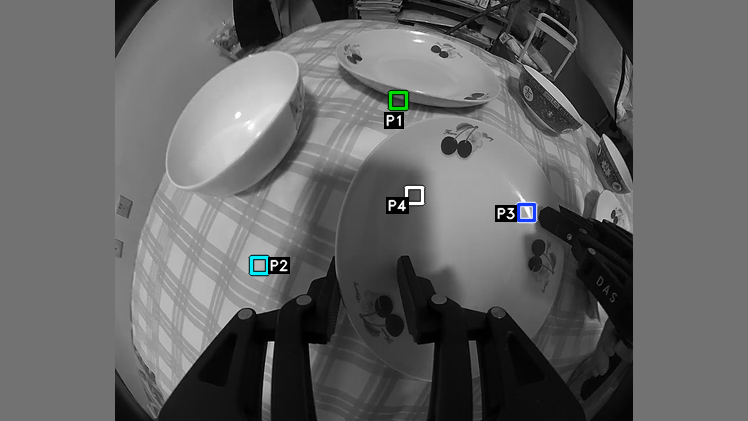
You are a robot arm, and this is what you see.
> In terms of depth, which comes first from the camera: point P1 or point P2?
point P2
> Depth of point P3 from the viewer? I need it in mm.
137
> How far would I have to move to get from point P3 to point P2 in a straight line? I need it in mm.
224
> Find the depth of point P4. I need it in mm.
141
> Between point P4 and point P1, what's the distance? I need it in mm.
99
